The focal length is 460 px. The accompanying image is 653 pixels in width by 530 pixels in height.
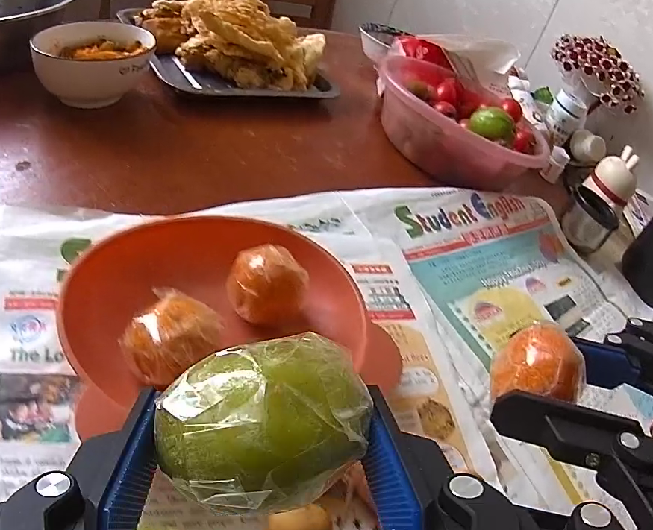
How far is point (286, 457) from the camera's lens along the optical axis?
3.52 inches

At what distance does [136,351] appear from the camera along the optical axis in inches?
7.17

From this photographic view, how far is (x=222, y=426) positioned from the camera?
0.09 meters

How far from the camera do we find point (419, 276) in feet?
1.09

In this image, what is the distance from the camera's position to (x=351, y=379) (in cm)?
10.6

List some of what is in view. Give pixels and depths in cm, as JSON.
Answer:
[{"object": "green fruit", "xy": [262, 428], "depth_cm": 9.0}]

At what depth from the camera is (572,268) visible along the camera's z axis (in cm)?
43.9

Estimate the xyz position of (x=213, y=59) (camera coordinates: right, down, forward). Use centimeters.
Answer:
(-11.3, -22.2, 44.7)

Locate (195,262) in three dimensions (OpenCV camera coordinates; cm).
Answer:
(-7.4, -0.2, 25.4)

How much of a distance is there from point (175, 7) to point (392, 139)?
1.082 feet

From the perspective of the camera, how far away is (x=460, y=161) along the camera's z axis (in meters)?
0.43

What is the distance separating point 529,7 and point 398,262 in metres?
0.86

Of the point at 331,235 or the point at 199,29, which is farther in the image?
the point at 199,29

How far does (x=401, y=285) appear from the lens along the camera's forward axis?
31.6 centimetres

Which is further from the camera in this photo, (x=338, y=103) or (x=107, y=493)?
(x=338, y=103)

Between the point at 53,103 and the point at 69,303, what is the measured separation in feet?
0.85

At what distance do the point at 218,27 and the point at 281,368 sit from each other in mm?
441

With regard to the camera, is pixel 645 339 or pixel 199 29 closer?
pixel 645 339
